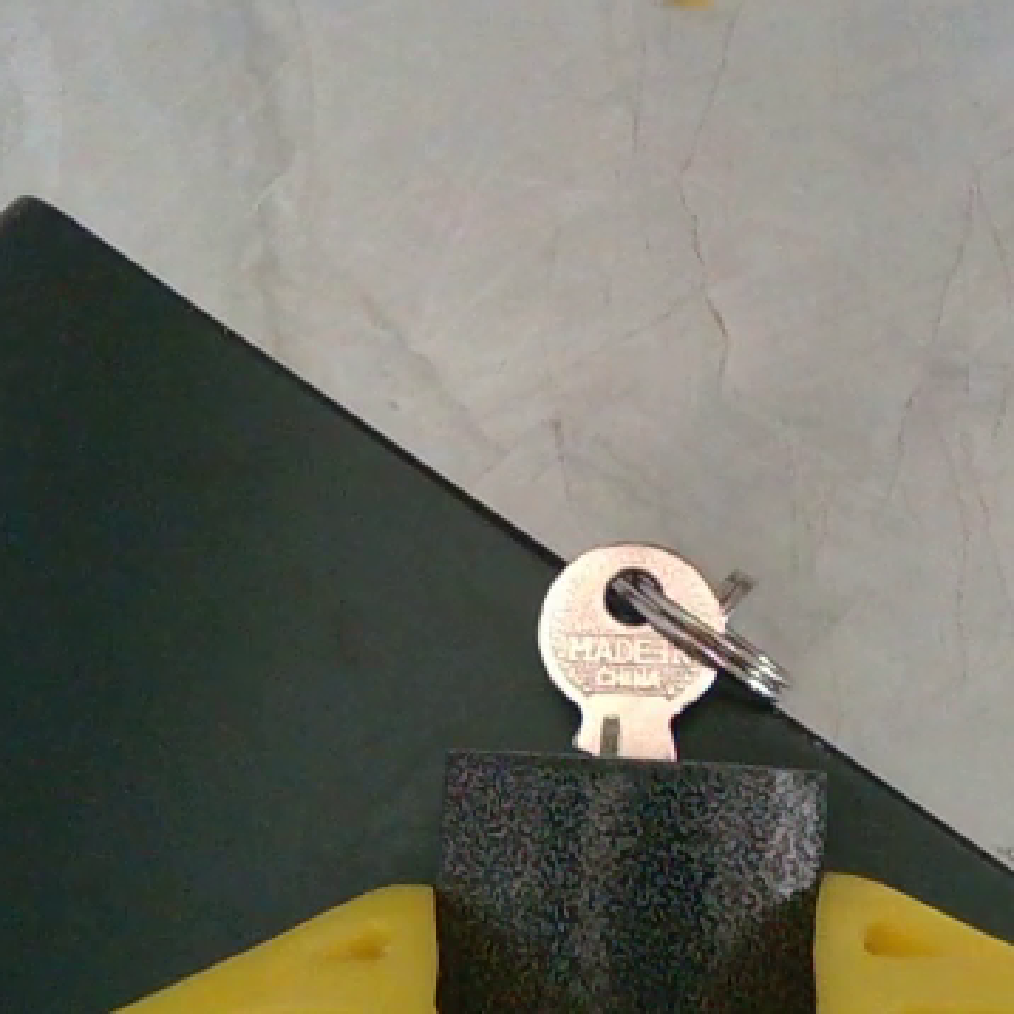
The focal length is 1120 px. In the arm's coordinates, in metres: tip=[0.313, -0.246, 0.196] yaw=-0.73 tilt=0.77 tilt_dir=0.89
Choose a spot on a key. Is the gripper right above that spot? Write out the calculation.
Key: at (630, 681)
Spot straight below the gripper: (627, 957)
Error right in the image ≈ 0.000 m
Error up in the image ≈ 0.023 m
Image right, in the arm's axes = (cos(yaw), sin(yaw)) = (cos(-0.73), sin(-0.73)) = (0.745, -0.667)
Image up, in the arm's axes = (-sin(yaw), cos(yaw)) = (0.667, 0.745)
Move = error right × image right + error up × image up = 0.000 × (0.745, -0.667) + 0.023 × (0.667, 0.745) = (0.015, 0.017) m
Target = tip + move = (0.313, -0.246) + (0.015, 0.017) = (0.328, -0.229) m
Length of the move = √(0.015² + 0.017²) = 0.023 m
Lined up (within 0.02 m)? 0.023 ≥ 0.02, so no
